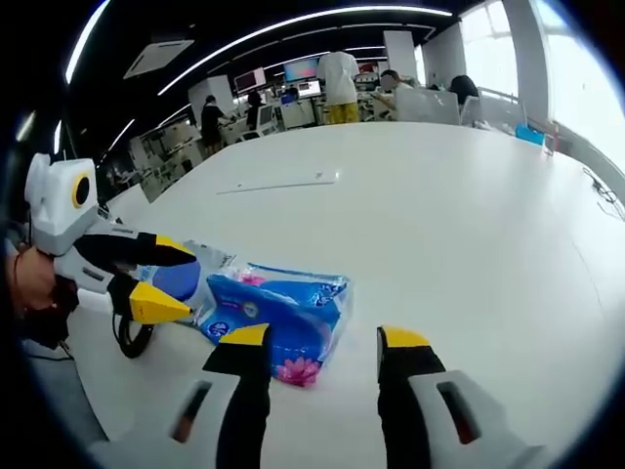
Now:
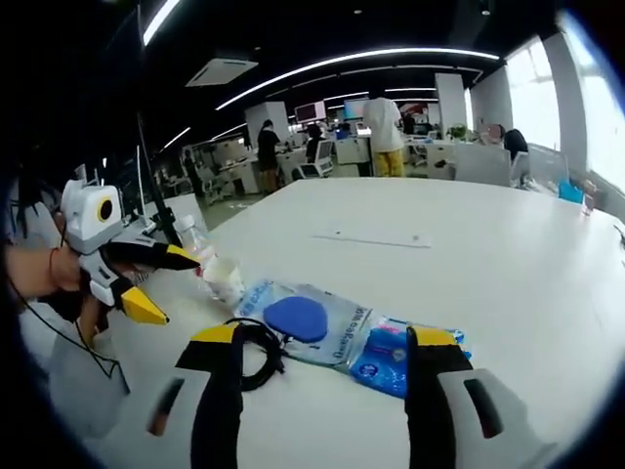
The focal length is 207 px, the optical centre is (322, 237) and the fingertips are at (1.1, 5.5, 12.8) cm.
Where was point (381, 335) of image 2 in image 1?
[225, 284]
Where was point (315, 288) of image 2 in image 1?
[195, 243]
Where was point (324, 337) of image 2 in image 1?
[193, 295]
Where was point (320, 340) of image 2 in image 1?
[189, 297]
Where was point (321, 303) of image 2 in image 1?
[197, 258]
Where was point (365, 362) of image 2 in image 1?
[218, 320]
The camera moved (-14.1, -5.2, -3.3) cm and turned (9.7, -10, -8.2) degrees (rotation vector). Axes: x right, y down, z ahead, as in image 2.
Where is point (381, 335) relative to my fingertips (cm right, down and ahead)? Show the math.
In image 1: (225, 284)
Lens distortion: too large to triangulate
Depth ≈ 21.5 cm
Right of the camera ≈ 6.9 cm
Down from the camera ≈ 11.4 cm
Offset = (right, down, depth) - fingertips = (6.9, 11.4, 21.5) - (1.1, 5.5, 12.8) = (5.8, 5.9, 8.7) cm
If I closed now, would that point be between the fingertips? no
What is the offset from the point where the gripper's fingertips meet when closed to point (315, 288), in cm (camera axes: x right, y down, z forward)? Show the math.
In image 1: (195, 243)
Lens distortion: too large to triangulate
Depth ≈ 34.6 cm
Right of the camera ≈ -1.0 cm
Down from the camera ≈ 8.7 cm
Offset = (right, down, depth) - fingertips = (-1.0, 8.7, 34.6) - (1.1, 5.5, 12.8) = (-2.1, 3.2, 21.8) cm
If I closed now, would that point be between the fingertips? no
